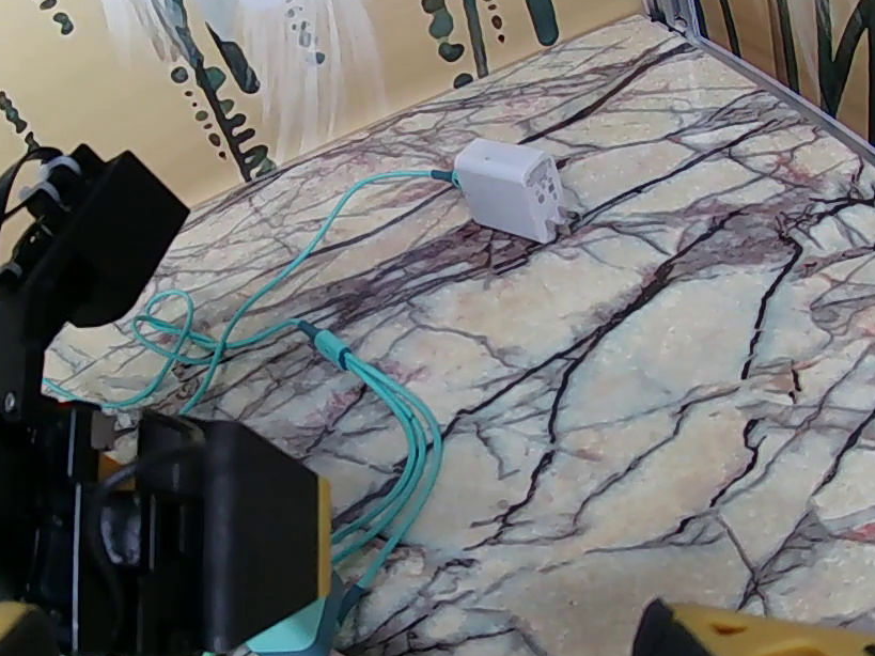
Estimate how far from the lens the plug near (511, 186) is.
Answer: The plug near (511, 186) sits about 372 mm away.
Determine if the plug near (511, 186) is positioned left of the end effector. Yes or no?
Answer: No
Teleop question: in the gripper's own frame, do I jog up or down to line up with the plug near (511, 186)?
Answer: Move the gripper down.
